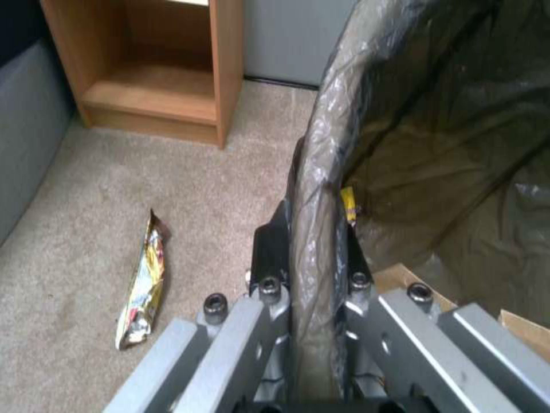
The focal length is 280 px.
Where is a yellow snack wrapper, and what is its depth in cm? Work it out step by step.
Pixel: (143, 281)
Edges: (133, 278), (163, 287)
Span in the image = √((163 − 133)² + (287 − 278)²) = 31 px
Physical span ≈ 6.1 cm
Distance from the camera = focal length × physical span ÷ span in the image = 280 × 6.1 ÷ 31 = 55.1 cm
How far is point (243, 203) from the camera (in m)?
0.686
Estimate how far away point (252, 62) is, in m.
0.979
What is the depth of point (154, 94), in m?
0.806
